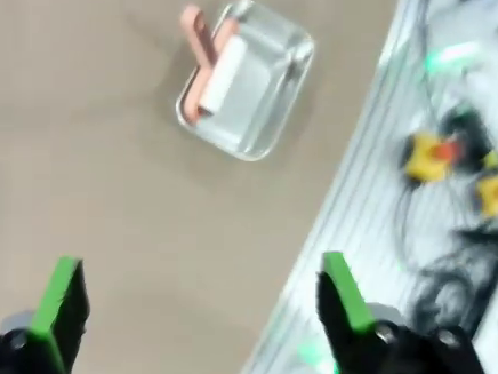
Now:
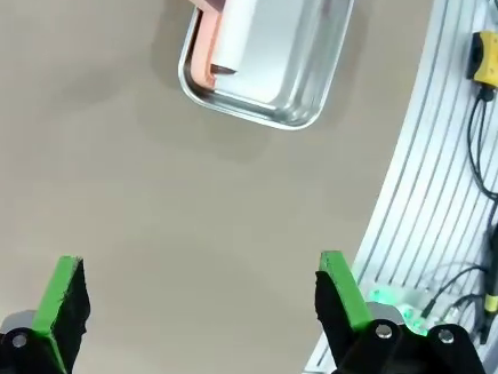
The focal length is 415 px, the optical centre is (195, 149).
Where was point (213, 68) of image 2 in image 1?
[199, 108]
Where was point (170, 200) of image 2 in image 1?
[147, 205]
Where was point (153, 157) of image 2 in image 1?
[141, 169]
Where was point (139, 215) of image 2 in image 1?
[121, 212]
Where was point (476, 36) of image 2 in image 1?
[411, 135]
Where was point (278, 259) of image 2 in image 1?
[222, 271]
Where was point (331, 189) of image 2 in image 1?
[271, 222]
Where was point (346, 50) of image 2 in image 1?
[296, 120]
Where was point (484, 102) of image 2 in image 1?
[412, 193]
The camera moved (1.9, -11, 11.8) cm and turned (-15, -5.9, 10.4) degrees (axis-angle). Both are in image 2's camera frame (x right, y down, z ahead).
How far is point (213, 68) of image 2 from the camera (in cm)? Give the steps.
Match in image 1: (199, 108)
Lens distortion: small
Corrected for the turn = (199, 108) rotated by (15, 5.9, -10.4) degrees = (225, -11)
Disparity in y = -11 - 68 = -79 px
Pixels from centre = -11 - 149 = -160 px
Depth = (focal length × move down - pixels from centre × move ahead) / disparity = (415 × (-11) - (-160) × 11.8) / (-79) = (-4565 - (-1888)) / (-79) = -2677 / (-79) = 33.9 cm
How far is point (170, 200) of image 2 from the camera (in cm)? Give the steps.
Match in image 1: (147, 205)
Lens distortion: small
Corrected for the turn = (147, 205) rotated by (15, 5.9, -10.4) degrees = (191, 100)
Disparity in y = 100 - 200 = -100 px
Pixels from centre = 100 - 149 = -49 px
Depth = (focal length × move down - pixels from centre × move ahead) / disparity = (415 × (-11) - (-49) × 11.8) / (-100) = (-4565 - (-578.2)) / (-100) = -3986.8 / (-100) = 39.9 cm
